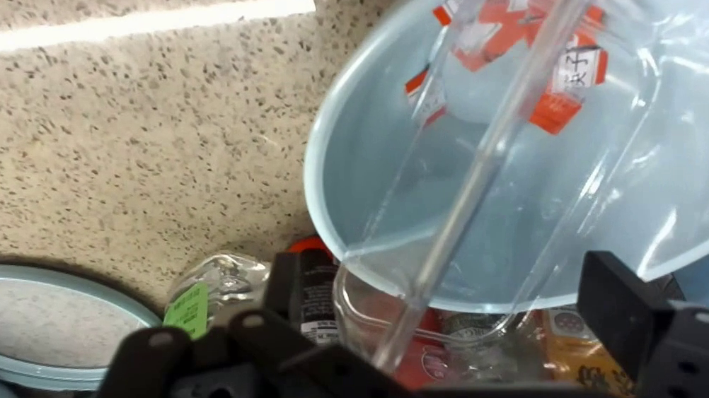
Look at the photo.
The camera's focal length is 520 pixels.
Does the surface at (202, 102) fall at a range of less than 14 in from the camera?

Yes.

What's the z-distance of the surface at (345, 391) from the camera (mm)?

Around 85 mm.

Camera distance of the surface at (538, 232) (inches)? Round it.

Looks like 10 in.

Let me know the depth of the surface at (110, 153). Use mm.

Approximately 284 mm.

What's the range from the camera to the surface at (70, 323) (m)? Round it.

The surface at (70, 323) sits about 0.41 m away.

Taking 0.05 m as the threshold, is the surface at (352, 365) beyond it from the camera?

Yes.

